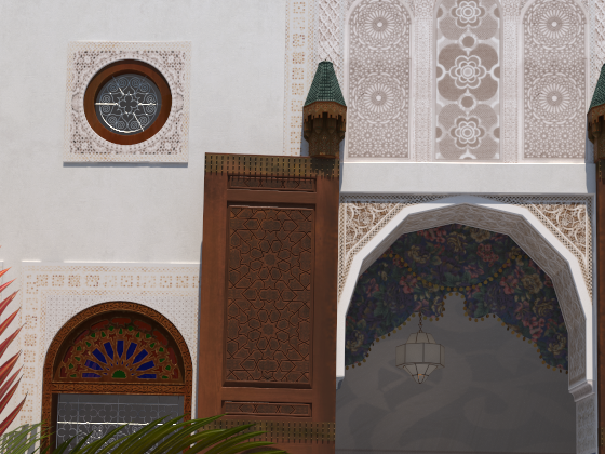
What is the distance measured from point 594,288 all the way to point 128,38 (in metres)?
2.30

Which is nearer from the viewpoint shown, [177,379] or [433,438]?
[177,379]

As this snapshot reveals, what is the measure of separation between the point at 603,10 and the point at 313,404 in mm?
2131

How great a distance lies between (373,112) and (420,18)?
468 mm

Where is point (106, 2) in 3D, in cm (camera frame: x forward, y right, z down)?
(451, -88, -97)

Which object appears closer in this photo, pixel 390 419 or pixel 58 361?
pixel 58 361

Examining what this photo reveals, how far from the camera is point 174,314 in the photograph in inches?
160

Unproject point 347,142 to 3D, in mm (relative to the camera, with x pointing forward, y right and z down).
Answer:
(4306, 190, -351)

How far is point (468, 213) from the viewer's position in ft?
14.2

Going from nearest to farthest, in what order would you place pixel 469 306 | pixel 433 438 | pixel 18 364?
pixel 18 364 → pixel 469 306 → pixel 433 438

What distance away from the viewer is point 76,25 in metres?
4.48

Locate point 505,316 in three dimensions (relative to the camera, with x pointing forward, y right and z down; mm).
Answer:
(4356, 915, 403)

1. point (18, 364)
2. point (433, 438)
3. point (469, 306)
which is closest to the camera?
point (18, 364)

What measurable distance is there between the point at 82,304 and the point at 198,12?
4.58ft

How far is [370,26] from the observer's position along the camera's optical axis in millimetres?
4467

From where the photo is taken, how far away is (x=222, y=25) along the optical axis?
448 centimetres

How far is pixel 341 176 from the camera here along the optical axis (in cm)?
424

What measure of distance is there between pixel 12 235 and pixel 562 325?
2476mm

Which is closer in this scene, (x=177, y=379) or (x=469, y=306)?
(x=177, y=379)

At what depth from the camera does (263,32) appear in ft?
14.7

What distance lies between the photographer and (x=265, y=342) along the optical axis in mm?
3942

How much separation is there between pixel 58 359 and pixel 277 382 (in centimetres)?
96

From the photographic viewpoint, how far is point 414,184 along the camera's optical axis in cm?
423
